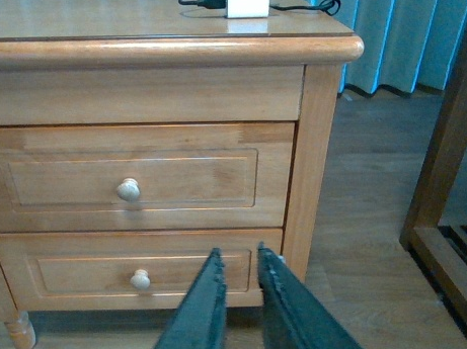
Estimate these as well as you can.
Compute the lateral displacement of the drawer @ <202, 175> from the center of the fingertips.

left by 0.6cm

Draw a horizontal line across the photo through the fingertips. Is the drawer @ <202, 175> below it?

no

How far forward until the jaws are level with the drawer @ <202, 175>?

32.2cm

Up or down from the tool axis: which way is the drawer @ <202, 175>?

down

